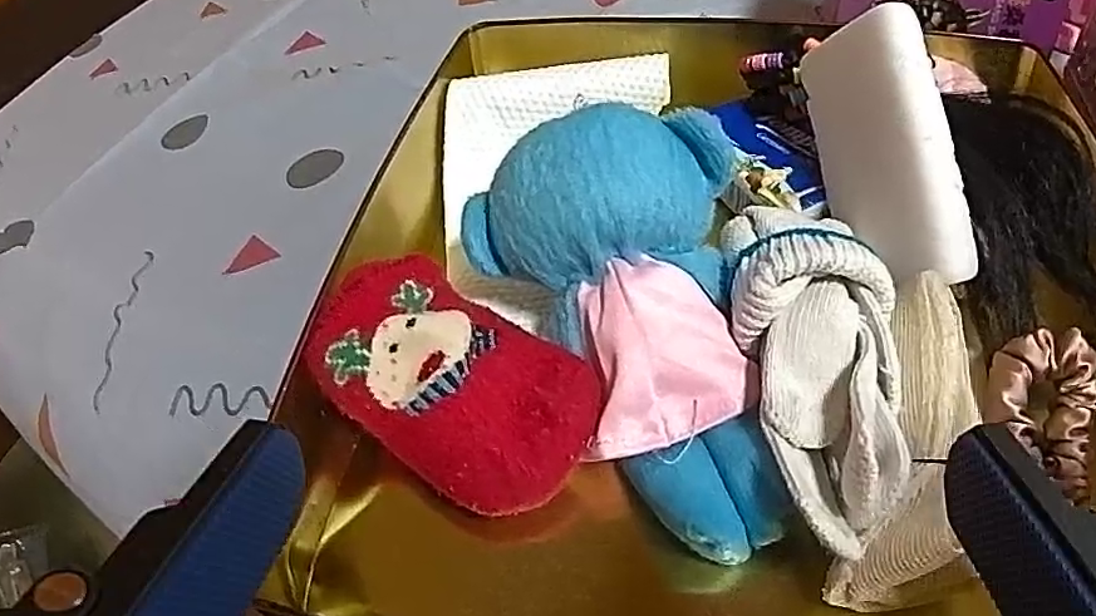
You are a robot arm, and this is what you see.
Does dragging the white cloth seen at x=814, y=295 rightward take it away from the middle of the image?
Answer: Yes
Should someone behind the camera, looking the same way, grab the white cloth seen at x=814, y=295 with their right or left hand if they want to reach across their body?
Answer: Left
